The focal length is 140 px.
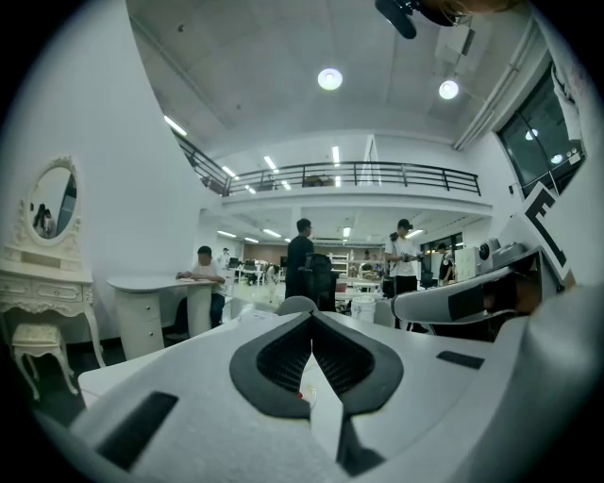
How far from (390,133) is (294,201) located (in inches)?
150.39

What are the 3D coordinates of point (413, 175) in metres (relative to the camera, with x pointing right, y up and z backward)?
(3.000, 1.849, -3.242)

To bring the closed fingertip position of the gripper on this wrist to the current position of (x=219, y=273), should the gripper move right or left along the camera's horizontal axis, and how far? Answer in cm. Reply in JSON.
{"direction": "left", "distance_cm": 115.1}

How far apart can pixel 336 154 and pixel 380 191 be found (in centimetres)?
357.7

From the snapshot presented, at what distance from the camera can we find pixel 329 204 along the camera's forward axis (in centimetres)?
332.8

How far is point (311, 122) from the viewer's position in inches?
146.14

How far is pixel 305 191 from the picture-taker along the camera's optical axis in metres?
3.401

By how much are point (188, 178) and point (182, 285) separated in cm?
146.2

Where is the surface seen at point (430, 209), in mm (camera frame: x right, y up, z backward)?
(3138, 808, -2901)

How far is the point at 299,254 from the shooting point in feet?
6.311

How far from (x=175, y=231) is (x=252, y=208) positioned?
8.159ft

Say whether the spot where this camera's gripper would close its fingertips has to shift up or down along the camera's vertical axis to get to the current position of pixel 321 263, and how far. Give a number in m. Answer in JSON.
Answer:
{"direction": "down", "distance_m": 0.155}

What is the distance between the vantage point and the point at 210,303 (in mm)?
1504

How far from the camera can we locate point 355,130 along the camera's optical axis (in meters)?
3.719

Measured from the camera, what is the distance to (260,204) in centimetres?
375.1

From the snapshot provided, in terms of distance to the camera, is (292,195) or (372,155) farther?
(372,155)

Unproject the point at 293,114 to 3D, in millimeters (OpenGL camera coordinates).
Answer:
(-421, 3951, -3555)

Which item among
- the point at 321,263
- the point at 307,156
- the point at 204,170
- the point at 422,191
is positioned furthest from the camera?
the point at 307,156

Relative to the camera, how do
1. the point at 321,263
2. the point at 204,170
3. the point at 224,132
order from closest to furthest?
the point at 321,263
the point at 204,170
the point at 224,132

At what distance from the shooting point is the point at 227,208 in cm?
399.1

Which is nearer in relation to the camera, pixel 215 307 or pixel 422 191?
pixel 215 307

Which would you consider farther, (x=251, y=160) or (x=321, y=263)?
(x=251, y=160)

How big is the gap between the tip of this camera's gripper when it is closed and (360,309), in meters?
0.447

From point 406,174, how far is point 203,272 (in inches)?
197.65

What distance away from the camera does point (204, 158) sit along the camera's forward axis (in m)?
3.453

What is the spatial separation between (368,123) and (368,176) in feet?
5.828

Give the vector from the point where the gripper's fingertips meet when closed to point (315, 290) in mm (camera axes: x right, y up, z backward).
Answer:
(78, -406, -1200)
